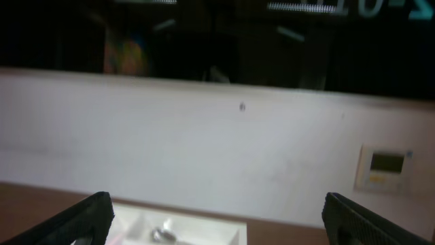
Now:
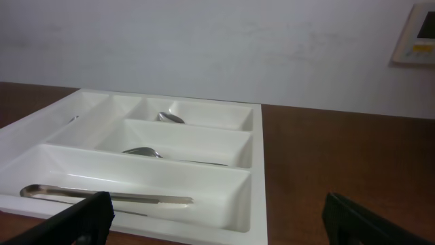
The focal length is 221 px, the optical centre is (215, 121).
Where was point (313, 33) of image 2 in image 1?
[289, 160]
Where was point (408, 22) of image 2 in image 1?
[360, 157]
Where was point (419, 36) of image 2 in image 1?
[371, 169]
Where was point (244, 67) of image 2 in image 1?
[232, 184]
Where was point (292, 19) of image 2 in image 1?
[271, 149]
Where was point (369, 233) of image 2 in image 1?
on the gripper
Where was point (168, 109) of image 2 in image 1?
[163, 224]
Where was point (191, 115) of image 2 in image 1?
[183, 231]
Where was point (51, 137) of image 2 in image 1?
out of view
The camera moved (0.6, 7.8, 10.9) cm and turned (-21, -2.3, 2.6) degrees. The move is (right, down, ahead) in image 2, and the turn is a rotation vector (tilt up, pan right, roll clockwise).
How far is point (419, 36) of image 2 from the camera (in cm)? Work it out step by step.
In image 1: (371, 169)
Lens distortion: small
With the camera's turn undone = (371, 169) rotated by (21, 2.3, -2.6) degrees = (384, 80)
Parallax in y = 80 − 36 = 44 px
Pixels from centre = 80 − 121 = -41 px
Depth = (focal length × move down − pixels from centre × move ahead) ÷ parallax = (221 × 7.8 − (-41) × 10.9) ÷ 44 = (1723.8 − (-446.9)) ÷ 44 = 2170.7 ÷ 44 = 49.3 cm
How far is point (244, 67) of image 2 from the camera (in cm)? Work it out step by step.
In image 1: (232, 184)
Lens distortion: small
With the camera's turn undone = (232, 184) rotated by (21, 2.3, -2.6) degrees = (241, 100)
Parallax in y = 100 − 67 = 33 px
Pixels from centre = 100 − 121 = -21 px
Depth = (focal length × move down − pixels from centre × move ahead) ÷ parallax = (221 × 7.8 − (-21) × 10.9) ÷ 33 = (1723.8 − (-228.9)) ÷ 33 = 1952.7 ÷ 33 = 59.2 cm
